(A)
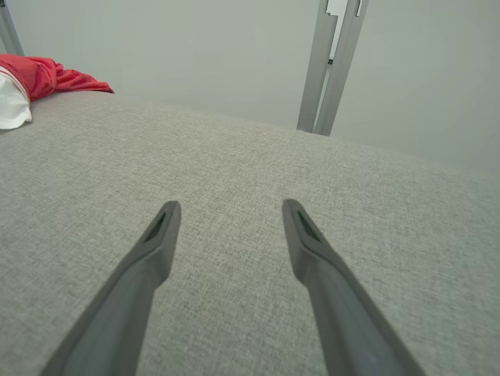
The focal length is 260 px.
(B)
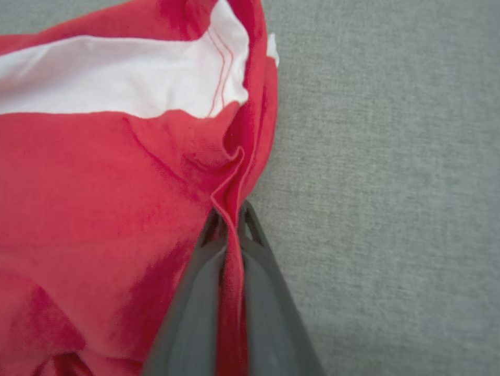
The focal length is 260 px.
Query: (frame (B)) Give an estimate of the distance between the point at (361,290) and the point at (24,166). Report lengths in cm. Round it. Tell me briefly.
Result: Roughly 16 cm in a straight line.
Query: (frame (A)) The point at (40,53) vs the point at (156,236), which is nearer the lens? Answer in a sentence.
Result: The point at (156,236) sits closer.
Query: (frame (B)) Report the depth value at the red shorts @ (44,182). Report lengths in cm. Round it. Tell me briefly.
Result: Somewhere near 11 cm.
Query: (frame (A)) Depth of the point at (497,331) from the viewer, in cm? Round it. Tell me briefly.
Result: Close to 12 cm.
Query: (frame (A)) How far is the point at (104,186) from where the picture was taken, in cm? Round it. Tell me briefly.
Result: Roughly 17 cm.
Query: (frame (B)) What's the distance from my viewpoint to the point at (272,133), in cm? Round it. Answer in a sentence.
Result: The depth is 11 cm.
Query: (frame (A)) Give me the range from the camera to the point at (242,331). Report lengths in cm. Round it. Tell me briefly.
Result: Approximately 10 cm.
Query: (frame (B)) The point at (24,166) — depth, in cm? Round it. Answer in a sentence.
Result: It's about 11 cm away.
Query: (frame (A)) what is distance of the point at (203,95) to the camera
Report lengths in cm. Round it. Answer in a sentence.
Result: That's 65 cm.
